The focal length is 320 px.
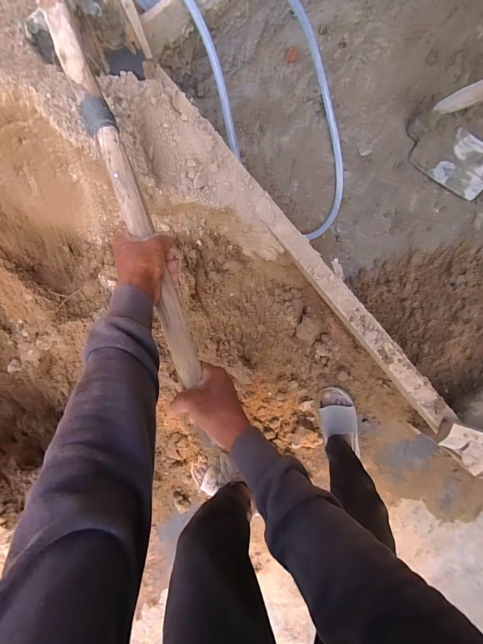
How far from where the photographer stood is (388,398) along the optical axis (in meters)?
0.896

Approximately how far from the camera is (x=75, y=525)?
0.201 meters

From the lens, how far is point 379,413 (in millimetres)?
959

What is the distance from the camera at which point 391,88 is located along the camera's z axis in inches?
37.01

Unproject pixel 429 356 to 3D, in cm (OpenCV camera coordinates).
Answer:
(46.7, 8.5, 79.6)

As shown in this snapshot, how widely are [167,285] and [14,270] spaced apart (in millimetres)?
390

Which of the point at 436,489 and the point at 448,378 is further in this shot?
the point at 436,489

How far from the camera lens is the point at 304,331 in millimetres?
865

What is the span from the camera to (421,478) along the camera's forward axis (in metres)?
0.954

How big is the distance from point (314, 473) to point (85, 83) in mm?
1068

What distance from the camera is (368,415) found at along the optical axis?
3.189 feet

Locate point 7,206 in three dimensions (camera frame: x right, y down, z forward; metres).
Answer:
(-0.459, -0.227, 0.627)

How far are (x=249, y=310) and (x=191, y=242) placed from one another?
0.729 feet

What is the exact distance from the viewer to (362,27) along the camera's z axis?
0.944 meters

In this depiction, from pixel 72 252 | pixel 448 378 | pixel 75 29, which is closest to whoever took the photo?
pixel 75 29

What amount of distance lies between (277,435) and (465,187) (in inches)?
35.63

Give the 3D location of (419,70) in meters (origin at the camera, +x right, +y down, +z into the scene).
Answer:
(0.518, -0.734, 0.932)

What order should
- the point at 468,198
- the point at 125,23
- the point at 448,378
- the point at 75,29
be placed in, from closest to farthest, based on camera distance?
the point at 75,29, the point at 125,23, the point at 448,378, the point at 468,198

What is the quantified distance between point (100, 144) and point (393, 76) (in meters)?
0.933

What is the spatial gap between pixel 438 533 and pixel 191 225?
1120 millimetres

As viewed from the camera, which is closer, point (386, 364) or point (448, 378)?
point (386, 364)

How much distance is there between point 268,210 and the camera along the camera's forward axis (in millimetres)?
666
